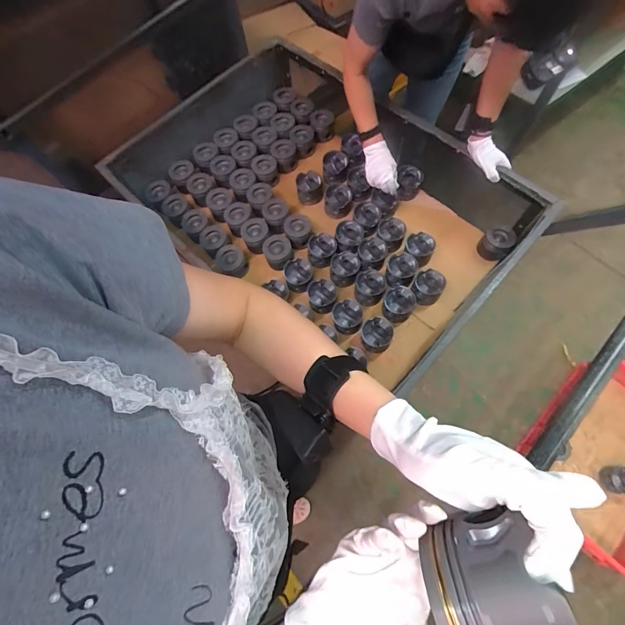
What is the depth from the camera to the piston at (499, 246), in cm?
110.0
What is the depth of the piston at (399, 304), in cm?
108.8
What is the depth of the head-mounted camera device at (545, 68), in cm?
62.4
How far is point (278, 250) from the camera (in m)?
1.116
